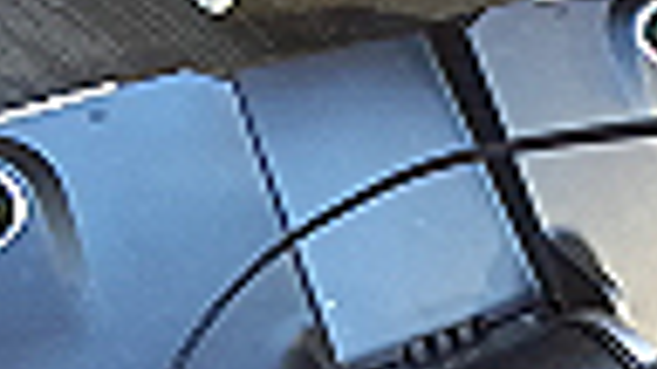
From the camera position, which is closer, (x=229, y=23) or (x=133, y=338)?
(x=133, y=338)

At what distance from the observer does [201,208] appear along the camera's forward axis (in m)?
0.413

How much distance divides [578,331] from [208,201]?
0.258 meters

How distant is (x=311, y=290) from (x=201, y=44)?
0.372 meters

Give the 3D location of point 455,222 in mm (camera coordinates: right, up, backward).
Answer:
(101, -30, -485)

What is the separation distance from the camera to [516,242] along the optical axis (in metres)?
0.488

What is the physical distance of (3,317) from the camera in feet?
1.194

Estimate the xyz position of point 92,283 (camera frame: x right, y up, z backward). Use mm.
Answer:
(-146, -62, -381)

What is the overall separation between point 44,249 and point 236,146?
13.7 cm

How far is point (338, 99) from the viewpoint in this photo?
0.505 metres

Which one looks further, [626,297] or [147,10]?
[147,10]

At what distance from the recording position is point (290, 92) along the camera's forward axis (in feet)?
1.633

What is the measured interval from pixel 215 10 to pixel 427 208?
370mm

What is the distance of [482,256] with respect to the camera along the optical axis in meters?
0.480

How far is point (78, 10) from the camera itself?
0.676 m

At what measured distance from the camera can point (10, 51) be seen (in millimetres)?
653

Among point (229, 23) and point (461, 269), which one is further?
point (229, 23)

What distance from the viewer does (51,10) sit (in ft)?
2.195

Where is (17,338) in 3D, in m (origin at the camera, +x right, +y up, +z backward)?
(-0.184, -0.092, -0.363)

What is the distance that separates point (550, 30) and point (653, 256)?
0.206m

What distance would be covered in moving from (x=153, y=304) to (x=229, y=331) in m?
0.050
